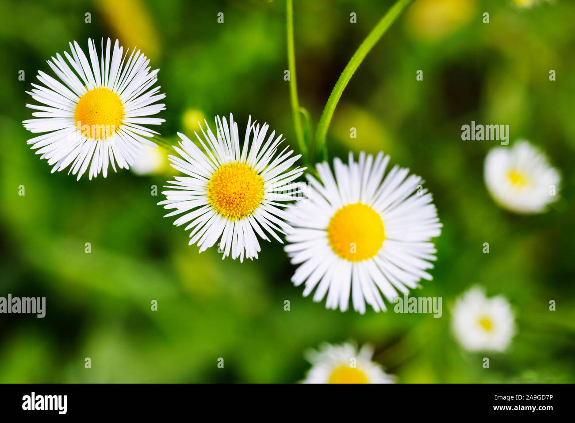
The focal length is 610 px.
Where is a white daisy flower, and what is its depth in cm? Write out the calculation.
Position in the image: (362, 233)
Opposite edges: (314, 300), (408, 169)
Apparent size = sqrt((408 - 314)^2 + (300 - 169)^2) = 161 px
True size ≈ 1.9 cm
Distance from the camera = focal length * true size / apparent size = 610 * 1.9 / 161 = 7.2 cm
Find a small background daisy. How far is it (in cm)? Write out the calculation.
Position in the image: (345, 365)
Opposite edges: (308, 361), (393, 378)
Apparent size = sqrt((393 - 308)^2 + (378 - 361)^2) = 87 px
True size ≈ 1.4 cm
Distance from the camera = focal length * true size / apparent size = 610 * 1.4 / 87 = 9.8 cm
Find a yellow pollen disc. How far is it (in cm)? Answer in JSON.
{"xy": [356, 232], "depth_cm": 7.2}
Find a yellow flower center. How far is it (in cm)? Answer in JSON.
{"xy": [235, 190], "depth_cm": 6.9}
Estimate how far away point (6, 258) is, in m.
0.110
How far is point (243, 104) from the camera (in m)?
0.109
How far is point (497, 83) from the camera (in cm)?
12.1
